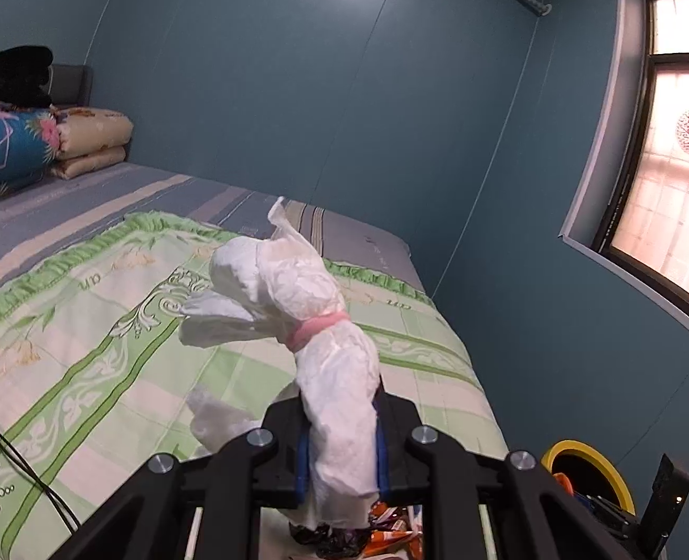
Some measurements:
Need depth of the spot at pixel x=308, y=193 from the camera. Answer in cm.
Roughly 169.2 centimetres.

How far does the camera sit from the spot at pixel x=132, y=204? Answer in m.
Its depth is about 0.991 metres.

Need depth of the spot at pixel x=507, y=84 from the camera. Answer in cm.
Roughly 139.4 centimetres.

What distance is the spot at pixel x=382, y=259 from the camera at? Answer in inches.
About 47.9 inches from the camera.

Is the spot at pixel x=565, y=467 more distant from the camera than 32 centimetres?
yes

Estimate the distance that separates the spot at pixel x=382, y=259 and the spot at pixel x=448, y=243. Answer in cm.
Approximately 73.4 centimetres.

